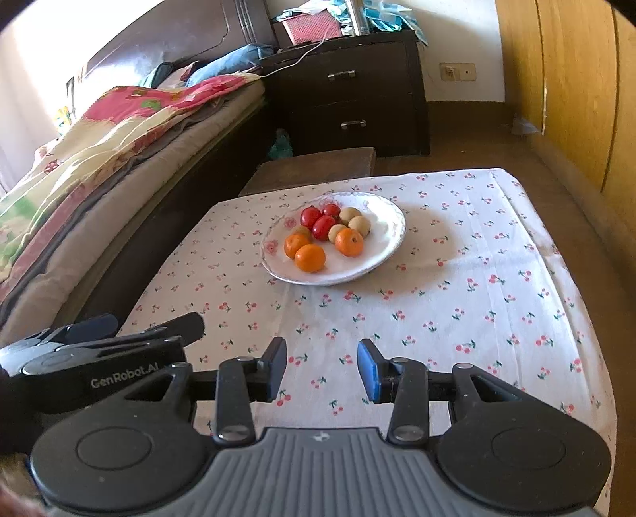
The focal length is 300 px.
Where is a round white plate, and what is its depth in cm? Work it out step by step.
Location: (387, 219)
Edge pixels: (260, 255), (405, 222)
Apparent size = sqrt((405 - 260)^2 + (255 - 222)^2) = 149 px
Physical size: about 17.9 cm
Distance = focal length * physical size / apparent size = 300 * 17.9 / 149 = 36.0 cm
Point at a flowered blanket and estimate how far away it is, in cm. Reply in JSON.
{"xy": [127, 119], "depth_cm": 57.4}
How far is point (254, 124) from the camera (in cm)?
84.3
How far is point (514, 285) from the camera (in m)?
0.262
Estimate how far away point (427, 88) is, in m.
1.110
